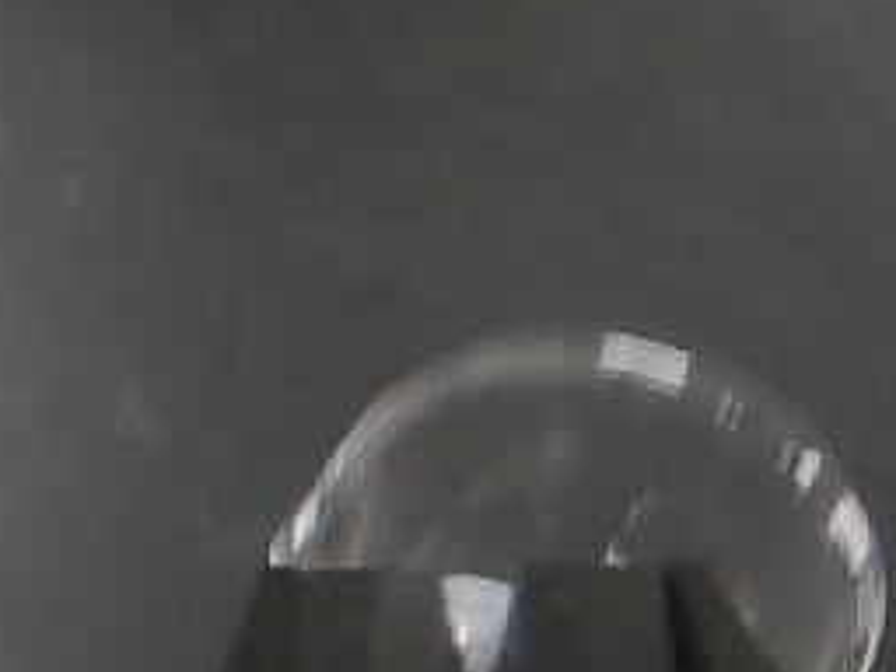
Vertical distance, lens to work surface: 291 millimeters
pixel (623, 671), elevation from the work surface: 205 millimeters
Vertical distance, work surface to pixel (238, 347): 0 millimeters
